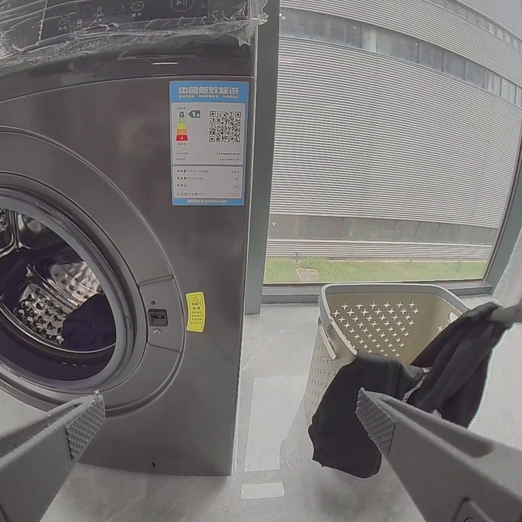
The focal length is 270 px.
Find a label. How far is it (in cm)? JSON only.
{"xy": [206, 110], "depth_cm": 21.1}
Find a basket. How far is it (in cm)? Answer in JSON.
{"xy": [373, 319], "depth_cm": 64.9}
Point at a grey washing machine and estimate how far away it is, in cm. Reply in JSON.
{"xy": [59, 143], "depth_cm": 22.0}
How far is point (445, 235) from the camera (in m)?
1.140
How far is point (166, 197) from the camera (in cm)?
24.4
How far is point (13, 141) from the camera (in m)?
0.218
